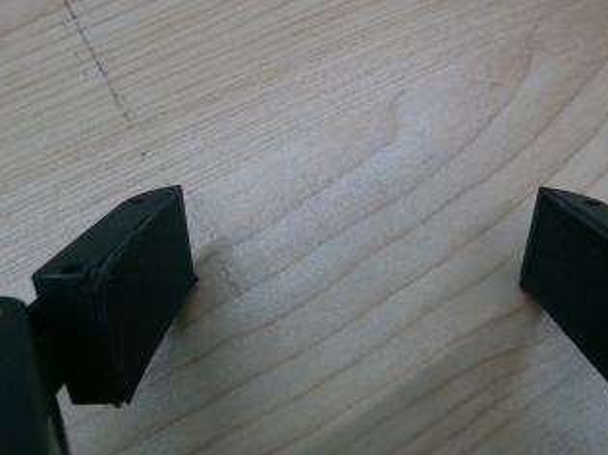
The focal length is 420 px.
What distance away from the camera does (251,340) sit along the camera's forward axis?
0.320 ft

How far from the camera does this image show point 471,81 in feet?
0.409

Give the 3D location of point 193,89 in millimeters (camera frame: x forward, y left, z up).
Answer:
(127, 33, 41)

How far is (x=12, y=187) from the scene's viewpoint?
116 millimetres

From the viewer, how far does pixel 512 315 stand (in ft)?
0.317

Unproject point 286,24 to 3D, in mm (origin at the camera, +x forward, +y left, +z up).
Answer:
(137, 5, 66)

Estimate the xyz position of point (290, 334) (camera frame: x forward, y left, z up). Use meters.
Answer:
(0.098, 0.003, -0.025)

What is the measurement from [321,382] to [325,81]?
86 millimetres

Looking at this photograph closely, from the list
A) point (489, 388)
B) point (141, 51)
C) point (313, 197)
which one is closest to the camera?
point (489, 388)

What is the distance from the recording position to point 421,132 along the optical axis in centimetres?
11.8

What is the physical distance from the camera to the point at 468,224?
10.7 cm

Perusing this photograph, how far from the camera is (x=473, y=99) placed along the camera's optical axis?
12.2 cm

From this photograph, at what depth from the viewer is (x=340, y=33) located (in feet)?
0.440

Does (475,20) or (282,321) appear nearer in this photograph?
(282,321)

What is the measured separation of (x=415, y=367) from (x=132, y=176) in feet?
0.288

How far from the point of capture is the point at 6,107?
0.416ft

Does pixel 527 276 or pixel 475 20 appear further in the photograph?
pixel 475 20

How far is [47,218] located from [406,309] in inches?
3.70

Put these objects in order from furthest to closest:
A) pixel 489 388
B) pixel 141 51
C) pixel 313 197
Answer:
pixel 141 51, pixel 313 197, pixel 489 388

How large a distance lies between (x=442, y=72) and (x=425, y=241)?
0.188 ft

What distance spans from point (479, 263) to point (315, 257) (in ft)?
0.135

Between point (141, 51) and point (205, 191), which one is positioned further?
point (141, 51)

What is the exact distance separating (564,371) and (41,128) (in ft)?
0.493
